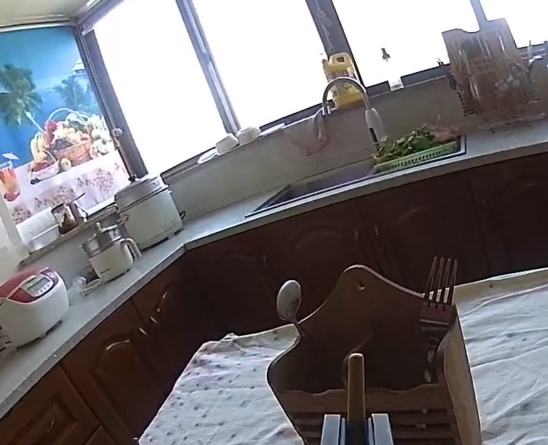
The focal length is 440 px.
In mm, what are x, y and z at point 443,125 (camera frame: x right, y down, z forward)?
(653, -411, 1641)

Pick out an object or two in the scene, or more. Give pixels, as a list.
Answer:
- smooth wooden chopstick (356,395)

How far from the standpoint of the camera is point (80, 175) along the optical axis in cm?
218.0

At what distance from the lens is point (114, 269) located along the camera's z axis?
5.364 ft

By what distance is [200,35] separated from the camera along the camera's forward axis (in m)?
2.174

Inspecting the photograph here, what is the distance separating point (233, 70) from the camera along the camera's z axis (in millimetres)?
2190

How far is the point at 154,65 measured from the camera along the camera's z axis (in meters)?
2.327

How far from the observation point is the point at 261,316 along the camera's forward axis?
166.9 centimetres

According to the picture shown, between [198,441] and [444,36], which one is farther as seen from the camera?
[444,36]

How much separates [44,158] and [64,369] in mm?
1292

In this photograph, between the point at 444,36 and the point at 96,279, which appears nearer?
the point at 444,36

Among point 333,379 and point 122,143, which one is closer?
point 333,379

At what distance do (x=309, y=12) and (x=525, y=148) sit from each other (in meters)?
1.281

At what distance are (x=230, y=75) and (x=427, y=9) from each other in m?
1.016

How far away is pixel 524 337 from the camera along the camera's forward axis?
0.426 metres

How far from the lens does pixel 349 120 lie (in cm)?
181.6

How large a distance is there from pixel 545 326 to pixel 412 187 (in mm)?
888

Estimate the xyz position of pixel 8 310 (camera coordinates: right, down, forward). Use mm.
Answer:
(-872, 229, 1219)
